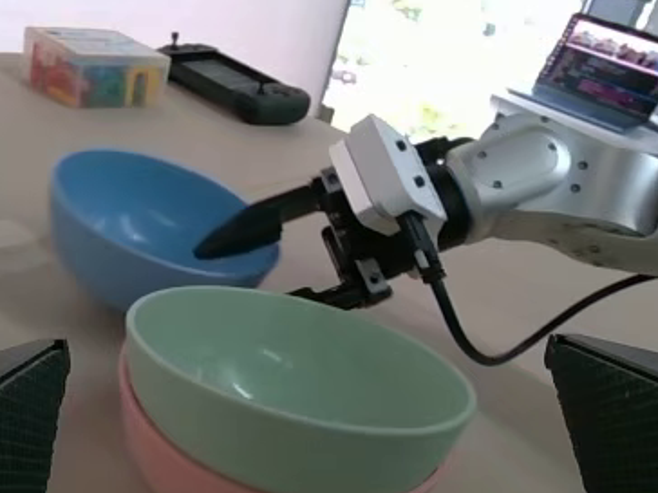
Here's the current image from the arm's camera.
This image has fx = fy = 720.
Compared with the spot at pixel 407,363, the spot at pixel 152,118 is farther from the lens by 44 centimeters.
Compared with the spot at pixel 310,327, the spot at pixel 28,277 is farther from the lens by 6 centimeters.
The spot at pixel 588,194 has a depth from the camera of 39 centimeters.
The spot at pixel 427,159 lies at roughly 40 centimeters from the camera.
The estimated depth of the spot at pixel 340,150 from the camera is 38 centimeters.
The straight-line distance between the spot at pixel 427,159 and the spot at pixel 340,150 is 5 centimeters.
